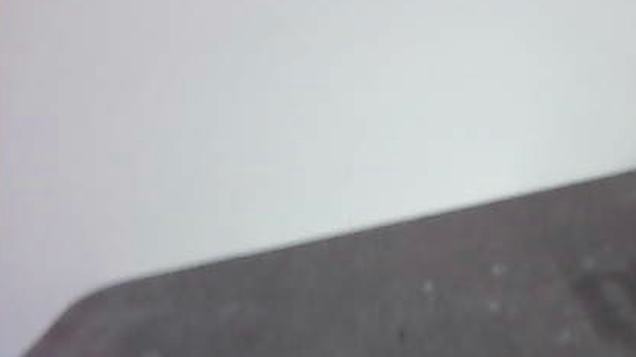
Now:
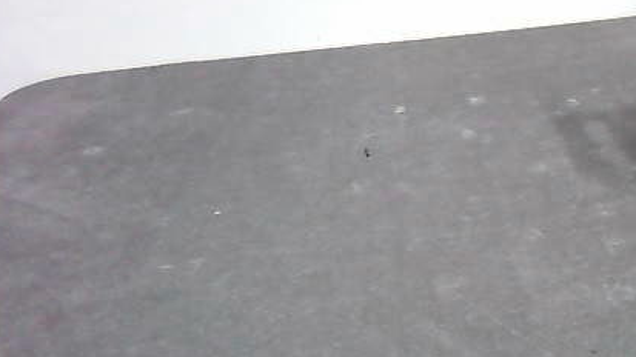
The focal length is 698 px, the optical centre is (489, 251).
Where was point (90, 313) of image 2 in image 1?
out of view
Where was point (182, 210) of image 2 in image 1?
out of view
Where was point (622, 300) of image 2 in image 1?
out of view
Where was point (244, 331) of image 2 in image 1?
out of view
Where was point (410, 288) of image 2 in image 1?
out of view
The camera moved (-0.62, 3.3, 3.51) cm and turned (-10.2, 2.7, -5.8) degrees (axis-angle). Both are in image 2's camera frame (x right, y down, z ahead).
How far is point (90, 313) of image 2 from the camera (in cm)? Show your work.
Same point in image 1: out of view, so can't triangulate
Estimated depth: about 36.6 cm
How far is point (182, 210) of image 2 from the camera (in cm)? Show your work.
Same point in image 1: out of view, so can't triangulate
Estimated depth: about 45.6 cm
